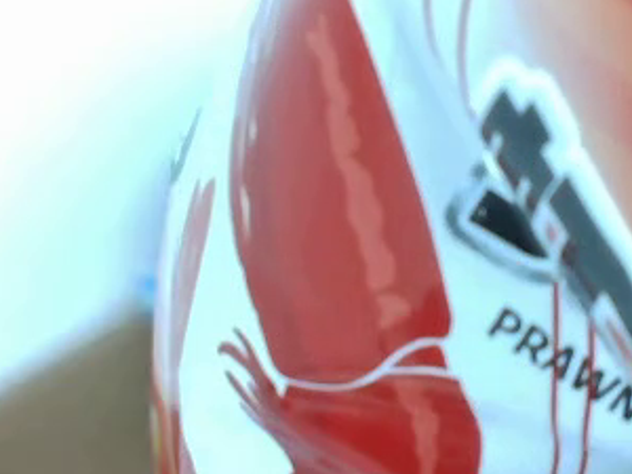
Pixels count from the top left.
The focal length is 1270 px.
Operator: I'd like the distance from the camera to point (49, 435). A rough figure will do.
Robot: It's 47 cm away.
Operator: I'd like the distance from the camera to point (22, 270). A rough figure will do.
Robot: It's 42 cm away.
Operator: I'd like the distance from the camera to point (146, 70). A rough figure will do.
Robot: It's 39 cm away.
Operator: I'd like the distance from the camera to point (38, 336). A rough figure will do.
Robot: It's 45 cm away.
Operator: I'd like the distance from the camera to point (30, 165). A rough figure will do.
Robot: It's 40 cm away.
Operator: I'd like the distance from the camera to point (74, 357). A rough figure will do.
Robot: It's 45 cm away.
